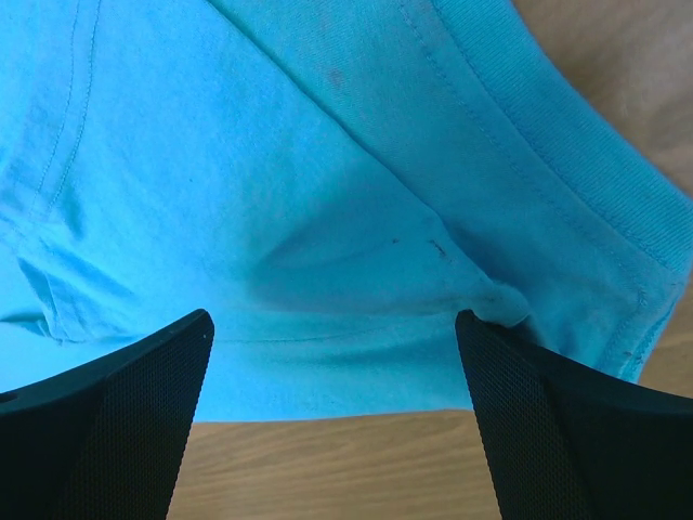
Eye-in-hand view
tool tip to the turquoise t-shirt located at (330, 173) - 2.0 in
